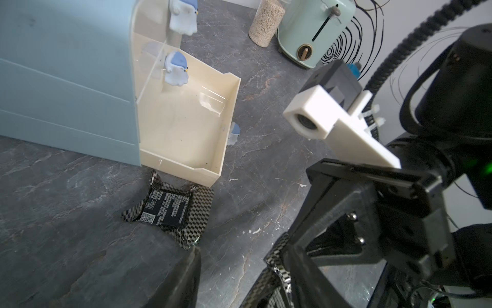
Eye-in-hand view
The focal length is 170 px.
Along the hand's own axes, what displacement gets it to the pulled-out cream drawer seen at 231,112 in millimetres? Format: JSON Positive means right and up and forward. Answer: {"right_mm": -18, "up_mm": 29, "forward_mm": 179}
